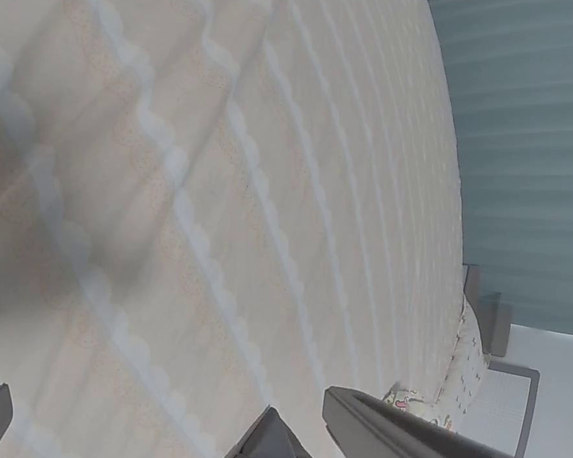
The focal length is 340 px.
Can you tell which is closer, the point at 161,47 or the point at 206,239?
the point at 161,47

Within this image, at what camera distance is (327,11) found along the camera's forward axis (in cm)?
37.0

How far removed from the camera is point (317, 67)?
0.340 meters

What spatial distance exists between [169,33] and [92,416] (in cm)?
23.9

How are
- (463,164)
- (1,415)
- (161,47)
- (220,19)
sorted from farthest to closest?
(463,164) → (220,19) → (161,47) → (1,415)

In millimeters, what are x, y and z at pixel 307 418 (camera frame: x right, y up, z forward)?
(35, -219, 377)

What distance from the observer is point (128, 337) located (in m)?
0.174

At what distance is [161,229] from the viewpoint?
0.189 meters

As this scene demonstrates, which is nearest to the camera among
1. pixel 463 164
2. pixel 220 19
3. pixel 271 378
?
pixel 220 19

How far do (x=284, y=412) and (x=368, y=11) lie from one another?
55.9 cm

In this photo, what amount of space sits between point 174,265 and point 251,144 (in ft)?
0.363

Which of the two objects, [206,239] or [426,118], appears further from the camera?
[426,118]

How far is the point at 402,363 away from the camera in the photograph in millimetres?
713

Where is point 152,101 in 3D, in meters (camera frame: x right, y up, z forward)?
(-0.073, 0.074, 0.176)

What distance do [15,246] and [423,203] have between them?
2.442ft

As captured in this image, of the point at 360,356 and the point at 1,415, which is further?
the point at 360,356

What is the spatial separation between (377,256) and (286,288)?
0.773 feet

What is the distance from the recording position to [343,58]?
1.296 feet

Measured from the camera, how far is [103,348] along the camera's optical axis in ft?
0.526

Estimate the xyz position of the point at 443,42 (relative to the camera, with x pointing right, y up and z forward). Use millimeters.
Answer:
(673, 720, 1283)

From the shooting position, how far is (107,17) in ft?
0.492

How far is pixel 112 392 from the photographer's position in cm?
16.6

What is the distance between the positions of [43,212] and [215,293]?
13.2 centimetres
